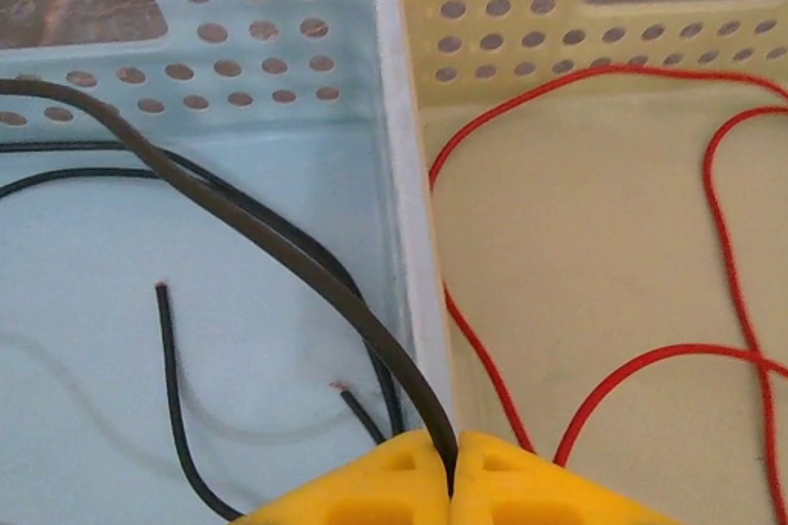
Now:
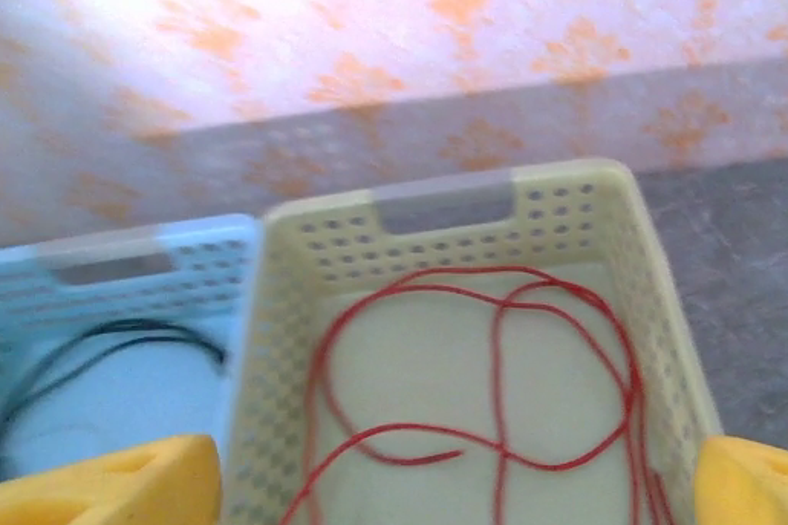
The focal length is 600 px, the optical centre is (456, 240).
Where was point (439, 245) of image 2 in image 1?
[651, 30]
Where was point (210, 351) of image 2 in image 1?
[225, 198]
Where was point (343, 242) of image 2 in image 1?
[502, 7]
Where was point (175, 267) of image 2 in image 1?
[160, 27]
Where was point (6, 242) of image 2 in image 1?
out of view
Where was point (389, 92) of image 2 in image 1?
out of view
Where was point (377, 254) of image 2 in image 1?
[545, 37]
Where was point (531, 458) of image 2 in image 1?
out of view
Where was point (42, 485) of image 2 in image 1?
on the gripper
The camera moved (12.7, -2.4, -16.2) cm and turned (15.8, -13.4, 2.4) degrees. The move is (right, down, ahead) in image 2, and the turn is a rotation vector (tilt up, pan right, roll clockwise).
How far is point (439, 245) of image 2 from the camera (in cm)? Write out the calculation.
Same point in image 1: (651, 30)
Lens distortion: small
With the camera's turn undone = (651, 30) rotated by (-15.8, 13.4, -2.4) degrees = (798, 180)
Shift in x = 798 - 439 = 359 px
Pixels from centre = 798 - 456 = 342 px
Depth = (focal length · move right - pixels from centre · move ahead) / shift = (600 · 12.7 - 342 · (-16.2)) / 359 = (7620 - (-5540.4)) / 359 = 13160.4 / 359 = 36.7 cm
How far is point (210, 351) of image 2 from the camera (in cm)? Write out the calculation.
Same point in image 1: (225, 198)
Lens distortion: small
With the camera's turn undone = (225, 198) rotated by (-15.8, 13.4, -2.4) degrees = (375, 370)
Shift in x = 375 - 210 = 165 px
Pixels from centre = 375 - 456 = -81 px
Depth = (focal length · move right - pixels from centre · move ahead) / shift = (600 · 12.7 - (-81) · (-16.2)) / 165 = (7620 - 1312.2) / 165 = 6307.8 / 165 = 38.2 cm
